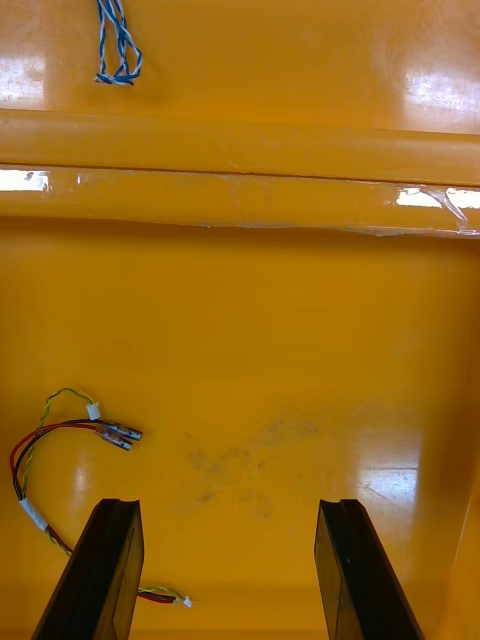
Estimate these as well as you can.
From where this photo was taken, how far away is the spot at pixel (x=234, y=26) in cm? 16.6 cm
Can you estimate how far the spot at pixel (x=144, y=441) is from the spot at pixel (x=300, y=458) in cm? 8.9 cm
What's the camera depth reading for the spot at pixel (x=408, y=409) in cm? 22.1 cm
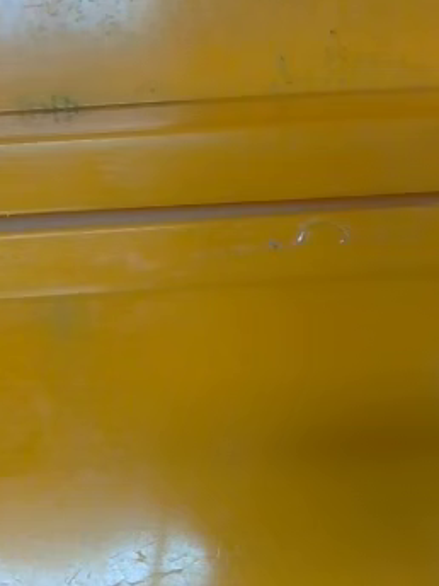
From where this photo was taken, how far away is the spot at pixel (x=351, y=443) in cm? 22.6 cm
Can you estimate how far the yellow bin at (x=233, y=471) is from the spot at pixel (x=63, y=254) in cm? 11.7 cm
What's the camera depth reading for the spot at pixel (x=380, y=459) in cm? 22.8 cm
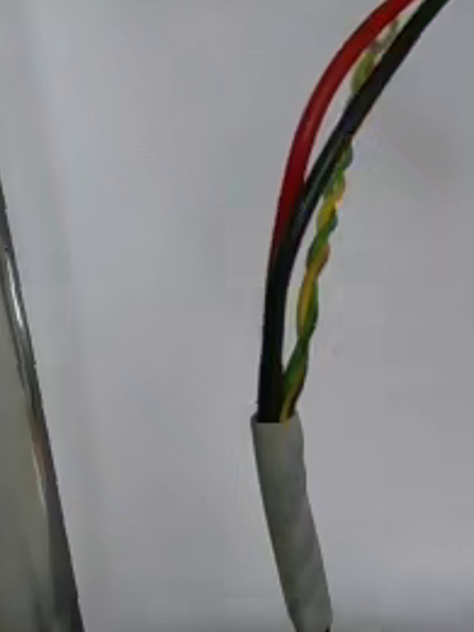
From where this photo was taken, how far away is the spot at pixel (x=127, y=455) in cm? 23.6 cm
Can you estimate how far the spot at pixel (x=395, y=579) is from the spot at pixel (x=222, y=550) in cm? 4.3 cm
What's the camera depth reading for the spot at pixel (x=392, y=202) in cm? 21.2 cm
